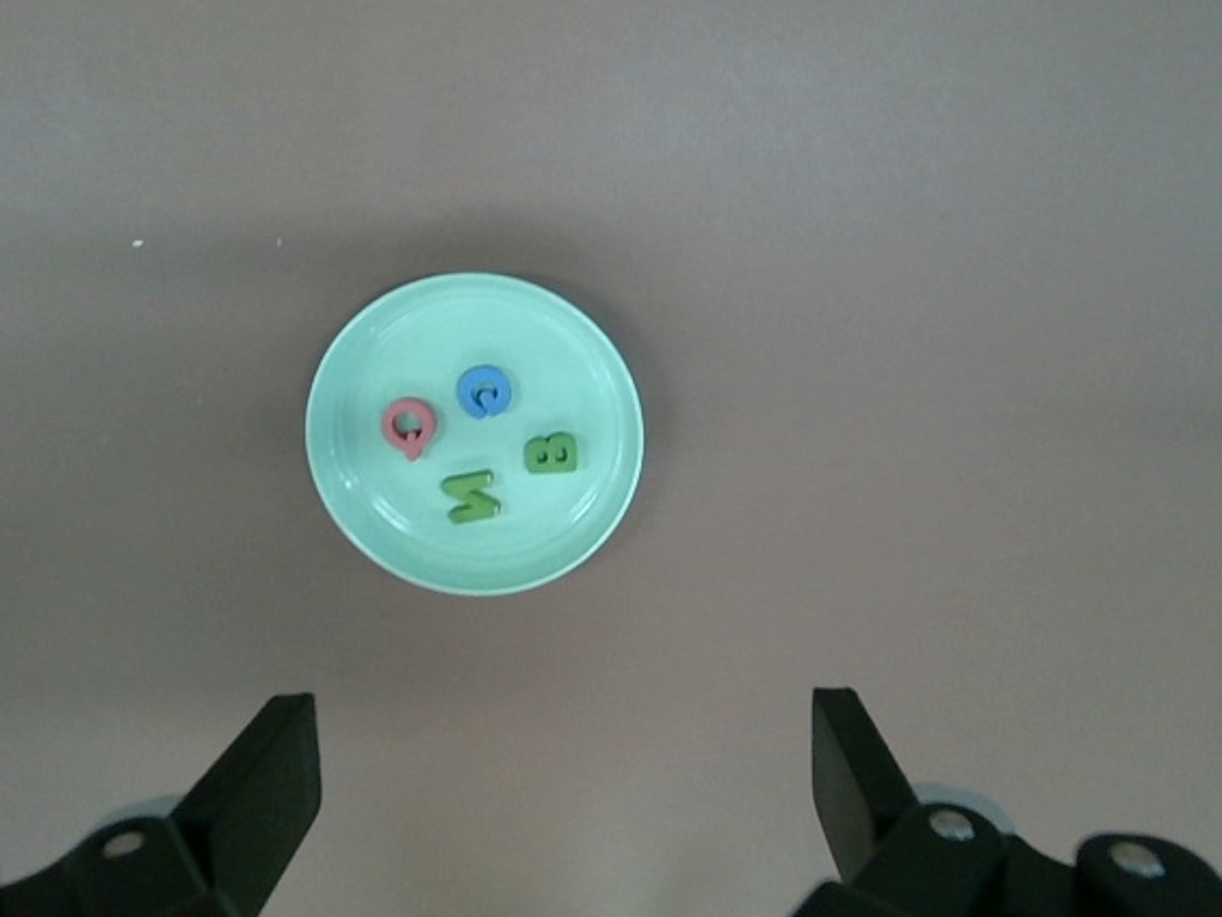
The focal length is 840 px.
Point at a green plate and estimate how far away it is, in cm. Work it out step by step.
Pixel: (521, 484)
Edge pixels: (306, 434), (642, 434)
Apparent span = 642 - 306 = 336 px
Physical span ≈ 19.7 cm
Distance from the camera = focal length × physical span / apparent span = 840 × 19.7 / 336 = 49.2 cm
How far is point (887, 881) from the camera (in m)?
0.093
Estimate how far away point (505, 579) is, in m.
0.523
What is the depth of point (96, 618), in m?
0.541
